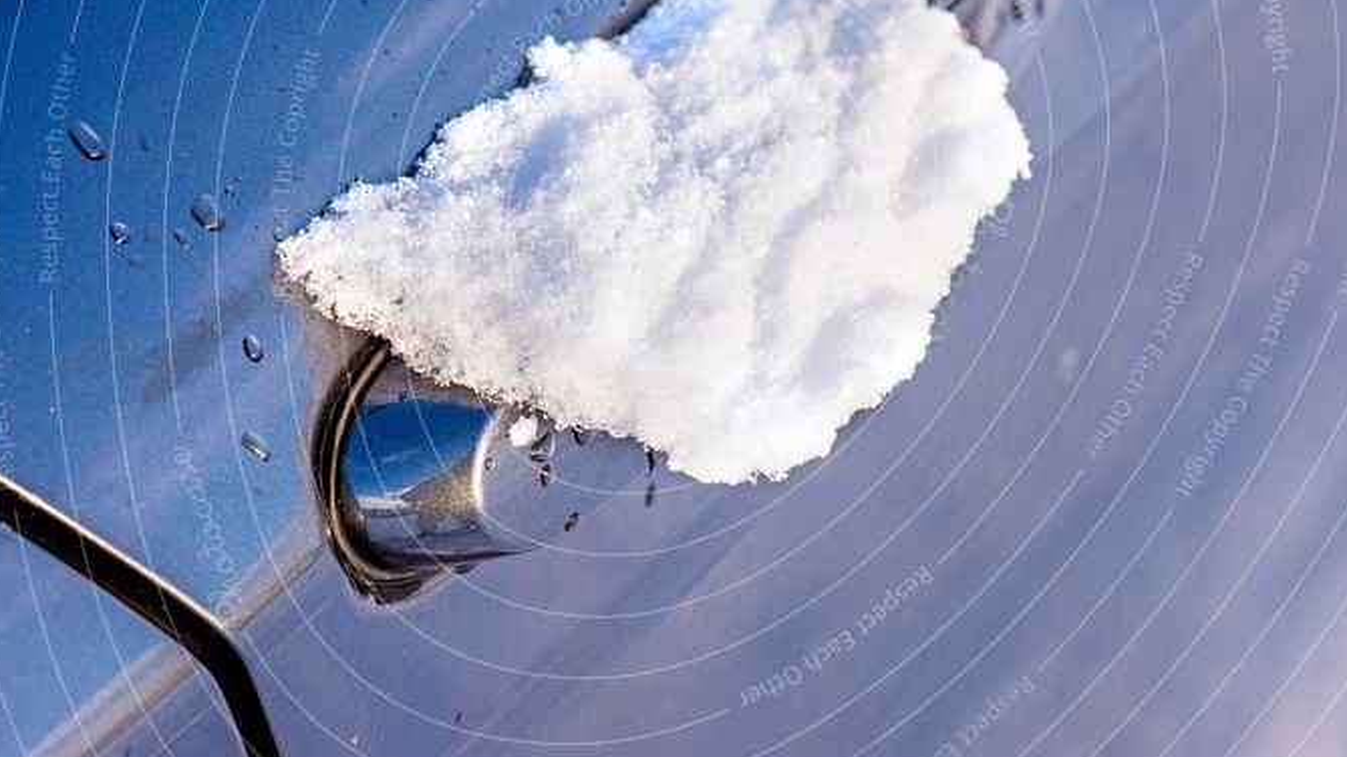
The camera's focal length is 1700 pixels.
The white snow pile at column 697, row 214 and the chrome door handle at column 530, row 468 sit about 7.1cm from each other.
